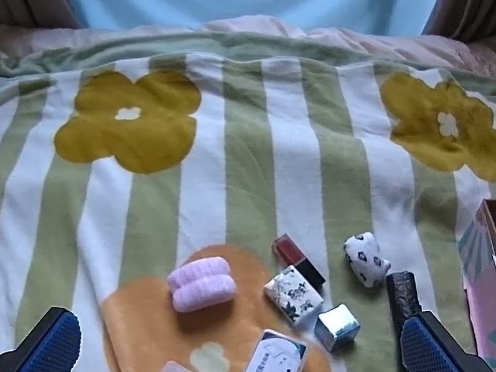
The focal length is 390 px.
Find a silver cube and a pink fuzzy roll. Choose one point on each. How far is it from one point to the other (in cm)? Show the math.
Silver cube: at (338, 327), depth ≈ 42.7 cm
Pink fuzzy roll: at (198, 284), depth ≈ 45.2 cm
Difference across the image ≈ 17.2 cm
Depth difference = 45.2 - 42.7 = 2.5 cm
Distance = √(difference across the image² + depth difference²) = √(17.2² + 2.5²) = 17.4 cm
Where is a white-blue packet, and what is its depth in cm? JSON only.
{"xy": [274, 370], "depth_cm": 38.9}
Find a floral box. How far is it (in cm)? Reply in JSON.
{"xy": [295, 301], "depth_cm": 46.8}
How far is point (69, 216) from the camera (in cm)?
51.9
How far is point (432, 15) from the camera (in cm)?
83.4
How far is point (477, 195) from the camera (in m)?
0.525
